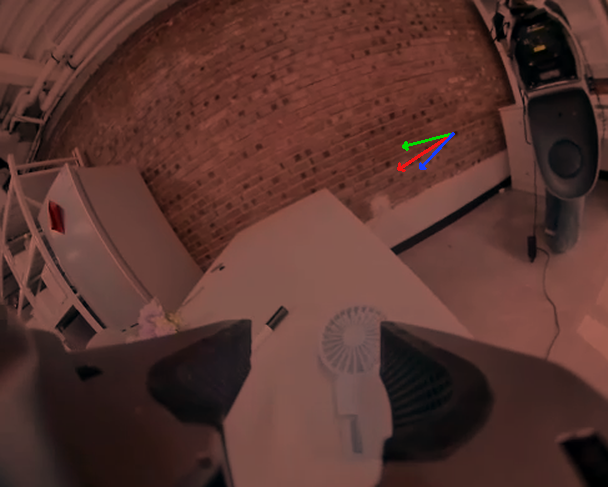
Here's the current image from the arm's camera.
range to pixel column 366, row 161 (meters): 1.161
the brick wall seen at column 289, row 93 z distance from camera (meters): 0.966
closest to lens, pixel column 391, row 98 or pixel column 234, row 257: pixel column 234, row 257
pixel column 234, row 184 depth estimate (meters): 1.173
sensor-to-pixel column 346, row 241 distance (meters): 0.397
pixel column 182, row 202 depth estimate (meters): 1.195
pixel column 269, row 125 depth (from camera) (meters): 1.042
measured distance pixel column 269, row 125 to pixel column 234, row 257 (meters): 0.854
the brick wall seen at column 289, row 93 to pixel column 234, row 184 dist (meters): 0.684
